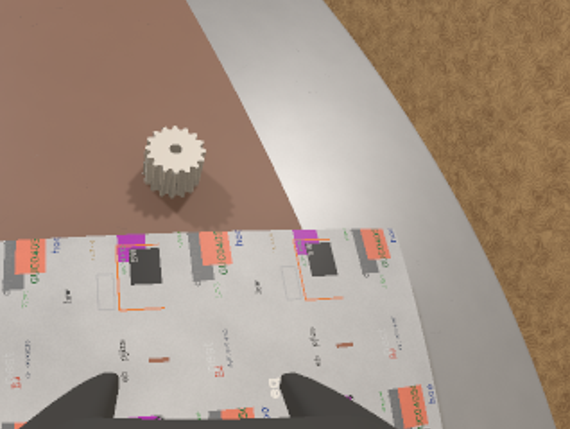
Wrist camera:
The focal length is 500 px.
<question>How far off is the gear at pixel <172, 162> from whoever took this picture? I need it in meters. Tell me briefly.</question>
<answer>Looks like 0.228 meters.</answer>
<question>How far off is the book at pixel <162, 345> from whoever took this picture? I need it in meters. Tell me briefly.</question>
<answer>Looks like 0.182 meters.</answer>
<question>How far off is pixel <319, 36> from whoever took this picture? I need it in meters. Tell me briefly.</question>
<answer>Looks like 0.352 meters.</answer>
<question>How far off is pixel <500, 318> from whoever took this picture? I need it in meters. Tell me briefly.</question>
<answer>Looks like 0.272 meters.</answer>
